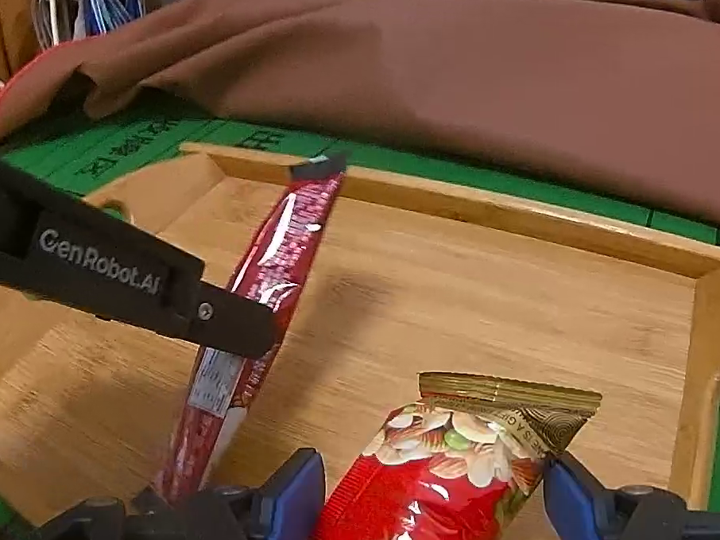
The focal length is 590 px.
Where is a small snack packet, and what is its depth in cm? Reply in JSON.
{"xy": [412, 519], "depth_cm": 11.5}
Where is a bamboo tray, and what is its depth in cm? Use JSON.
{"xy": [60, 405], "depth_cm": 22.6}
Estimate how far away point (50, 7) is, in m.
0.703
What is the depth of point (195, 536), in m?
0.077
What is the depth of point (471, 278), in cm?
28.5
